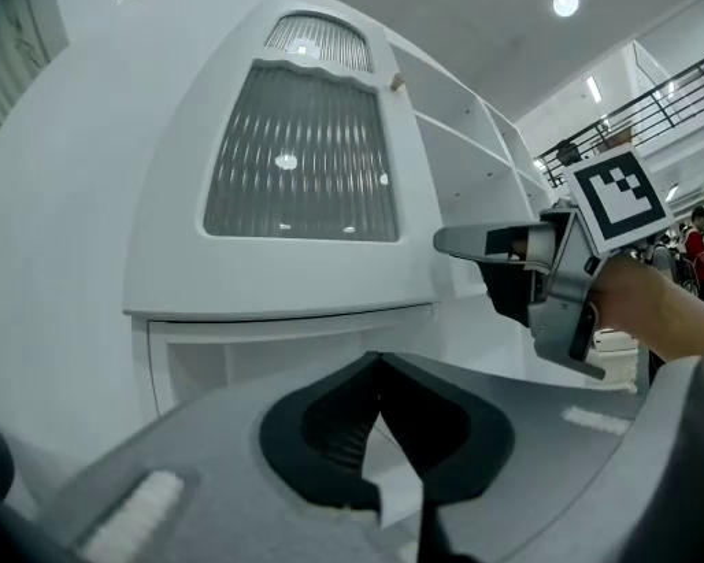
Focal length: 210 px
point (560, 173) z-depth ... 237.6 cm
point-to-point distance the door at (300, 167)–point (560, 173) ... 482.9 cm
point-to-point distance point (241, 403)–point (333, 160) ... 40.5 cm
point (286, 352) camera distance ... 37.9 cm
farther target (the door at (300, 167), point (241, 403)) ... Point (241, 403)
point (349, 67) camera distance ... 21.2 cm
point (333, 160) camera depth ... 18.8 cm
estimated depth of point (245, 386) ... 33.9 cm
